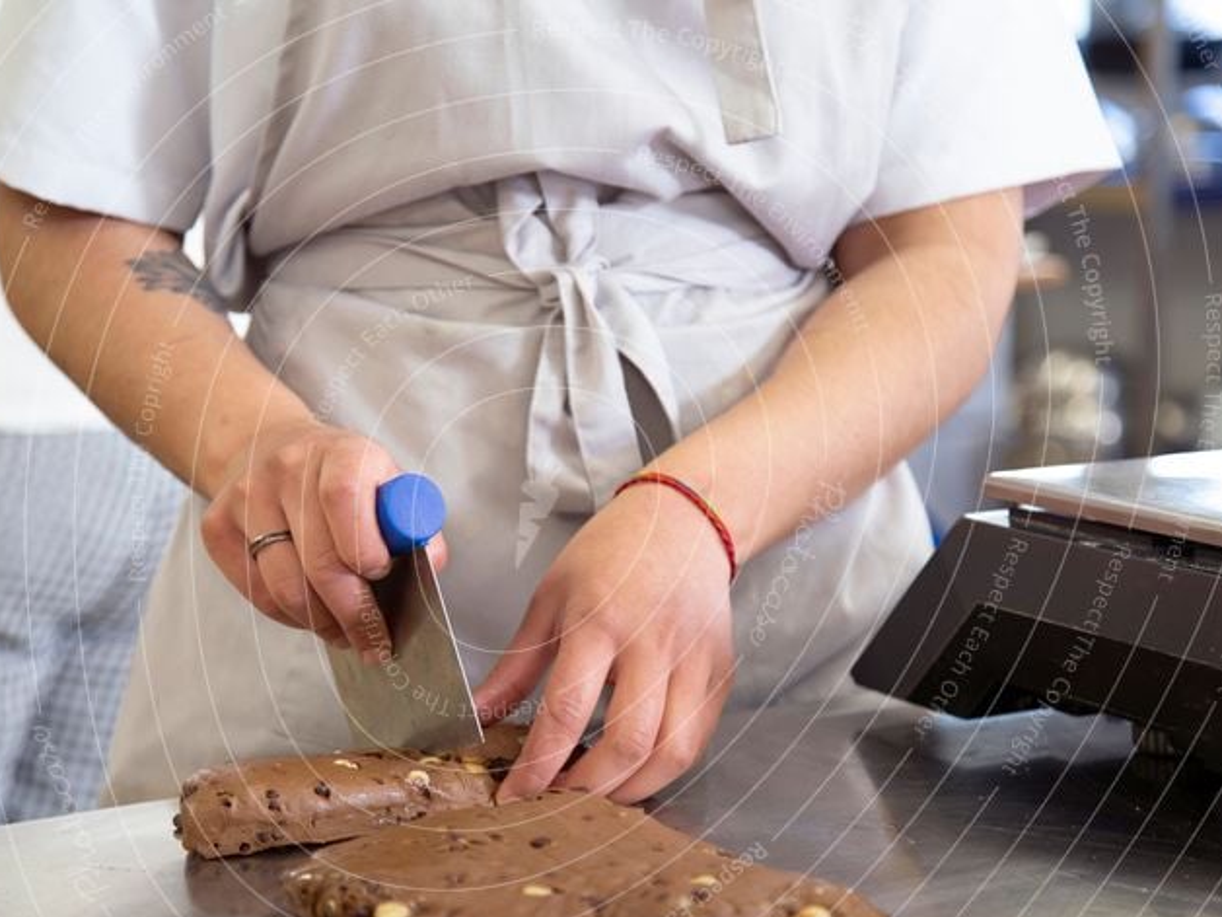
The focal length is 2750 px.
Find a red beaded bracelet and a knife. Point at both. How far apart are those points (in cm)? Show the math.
Red beaded bracelet: at (697, 505), depth ≈ 132.1 cm
Knife: at (415, 637), depth ≈ 125.1 cm
Difference across the image ≈ 14.6 cm
Depth difference = 132.1 - 125.1 = 7.0 cm
Straight-line distance = √(difference across the image² + depth difference²) = √(14.6² + 7.0²) = 16.2 cm
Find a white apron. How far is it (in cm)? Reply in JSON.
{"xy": [514, 442], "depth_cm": 143.0}
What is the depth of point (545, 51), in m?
1.401
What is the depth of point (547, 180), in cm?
141.9
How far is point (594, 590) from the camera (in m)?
1.277
